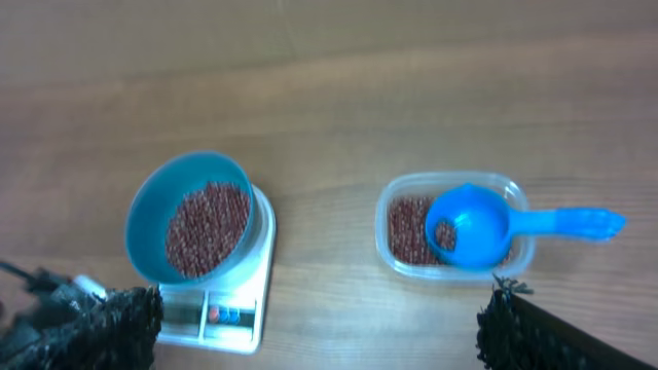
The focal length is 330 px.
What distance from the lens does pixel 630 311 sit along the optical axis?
0.354m

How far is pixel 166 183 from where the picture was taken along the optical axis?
443 mm

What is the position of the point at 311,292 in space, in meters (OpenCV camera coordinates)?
(-0.020, 0.141, 0.430)

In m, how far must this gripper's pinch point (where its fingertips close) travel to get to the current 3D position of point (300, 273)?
0.360

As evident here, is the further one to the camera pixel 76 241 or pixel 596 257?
pixel 76 241

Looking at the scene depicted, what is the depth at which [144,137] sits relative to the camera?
60.6 cm

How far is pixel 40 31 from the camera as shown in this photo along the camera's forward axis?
600 millimetres

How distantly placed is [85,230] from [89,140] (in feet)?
0.630

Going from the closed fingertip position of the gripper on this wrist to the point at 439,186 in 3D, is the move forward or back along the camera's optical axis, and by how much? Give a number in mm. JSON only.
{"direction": "forward", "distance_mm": 296}

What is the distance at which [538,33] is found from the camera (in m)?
0.519

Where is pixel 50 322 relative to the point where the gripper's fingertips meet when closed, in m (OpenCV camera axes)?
(-0.237, 0.085, 0.190)

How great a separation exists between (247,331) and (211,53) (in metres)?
0.483

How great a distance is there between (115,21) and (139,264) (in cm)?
43.8

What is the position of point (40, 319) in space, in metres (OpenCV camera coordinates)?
(-0.261, 0.124, 0.302)

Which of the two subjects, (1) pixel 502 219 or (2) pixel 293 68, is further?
(2) pixel 293 68

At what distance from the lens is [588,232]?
0.972 ft

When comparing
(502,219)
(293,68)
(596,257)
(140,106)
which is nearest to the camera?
(502,219)

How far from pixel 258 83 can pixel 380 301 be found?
42.5cm

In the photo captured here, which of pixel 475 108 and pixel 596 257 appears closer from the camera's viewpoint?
pixel 596 257

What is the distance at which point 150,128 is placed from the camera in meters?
0.612

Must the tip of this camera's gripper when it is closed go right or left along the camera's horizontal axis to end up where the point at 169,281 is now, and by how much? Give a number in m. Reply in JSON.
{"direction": "left", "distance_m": 0.183}

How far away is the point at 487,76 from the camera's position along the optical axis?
1.686 feet

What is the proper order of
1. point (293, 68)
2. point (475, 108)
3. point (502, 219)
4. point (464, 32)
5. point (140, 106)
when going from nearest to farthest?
point (502, 219), point (475, 108), point (464, 32), point (293, 68), point (140, 106)

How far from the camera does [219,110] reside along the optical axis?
0.597 m

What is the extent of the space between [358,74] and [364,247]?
11.73 inches

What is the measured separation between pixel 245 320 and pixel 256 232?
0.110 meters

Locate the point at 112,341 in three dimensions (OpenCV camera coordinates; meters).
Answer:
(-0.048, 0.035, 0.074)
